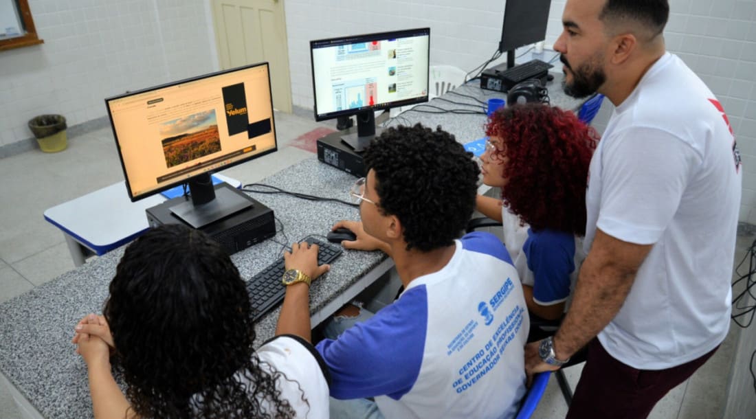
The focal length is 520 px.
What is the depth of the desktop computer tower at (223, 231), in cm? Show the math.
Endpoints: (145, 210), (275, 233)
True size ≈ 40.1 cm
Apparent size = sqrt((275 - 145)^2 + (233 - 210)^2) = 132 px
Distance from the camera = focal length * true size / apparent size = 520 * 40.1 / 132 = 158.0 cm
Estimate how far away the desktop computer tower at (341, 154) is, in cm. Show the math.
Endpoints: (316, 154), (362, 154)
True size ≈ 18.2 cm
Apparent size = 362 - 316 = 46 px
Distance from the camera = focal length * true size / apparent size = 520 * 18.2 / 46 = 205.7 cm
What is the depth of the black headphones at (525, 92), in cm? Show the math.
Endpoints: (506, 95), (548, 92)
True size ≈ 18.9 cm
Apparent size = sqrt((548 - 506)^2 + (95 - 92)^2) = 42 px
Distance from the camera = focal length * true size / apparent size = 520 * 18.9 / 42 = 234.0 cm
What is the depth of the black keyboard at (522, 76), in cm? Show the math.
Endpoints: (500, 79), (553, 66)
True size ≈ 29.7 cm
Apparent size = sqrt((553 - 500)^2 + (79 - 66)^2) = 55 px
Distance from the camera = focal length * true size / apparent size = 520 * 29.7 / 55 = 280.8 cm
